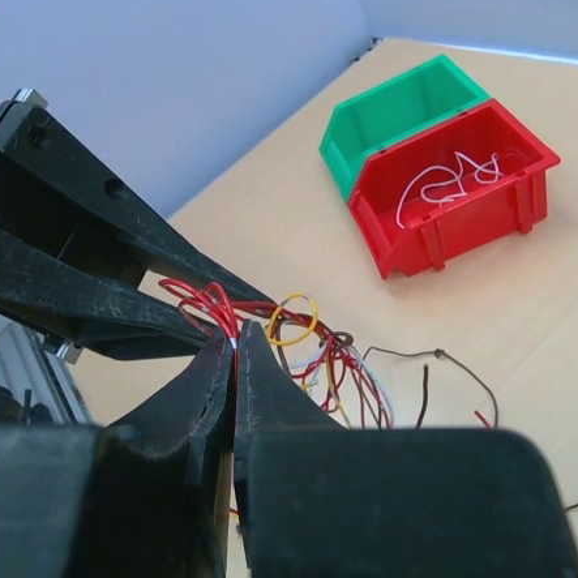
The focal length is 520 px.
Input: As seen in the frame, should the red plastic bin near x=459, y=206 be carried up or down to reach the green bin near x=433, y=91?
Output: Up.
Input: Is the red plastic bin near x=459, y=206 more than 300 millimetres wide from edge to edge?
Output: No.
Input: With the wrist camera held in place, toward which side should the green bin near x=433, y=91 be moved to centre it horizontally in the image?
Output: Left.
